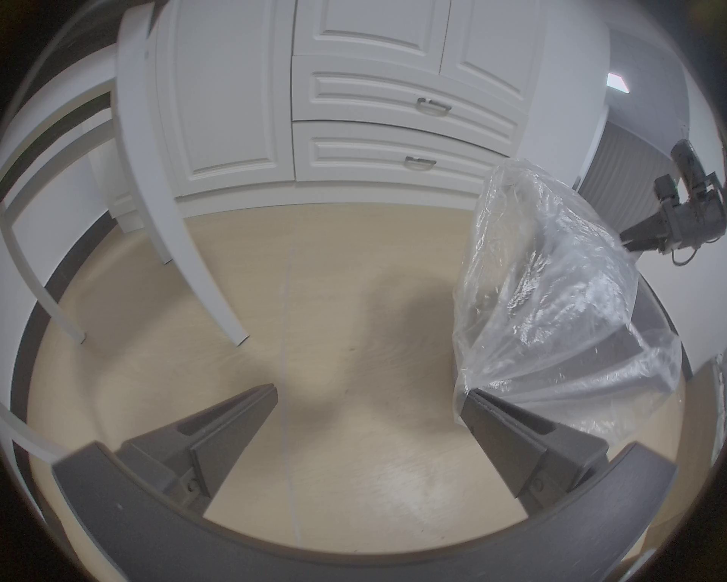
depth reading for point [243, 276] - 14.9 in.
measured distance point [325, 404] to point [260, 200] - 25.2 in.
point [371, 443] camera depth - 8.3 in.
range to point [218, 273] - 14.8 in.
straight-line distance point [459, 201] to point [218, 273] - 33.5 in.
